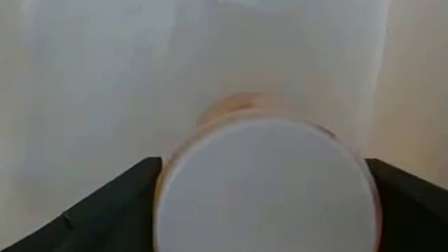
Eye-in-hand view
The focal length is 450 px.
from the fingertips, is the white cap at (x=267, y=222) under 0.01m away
no

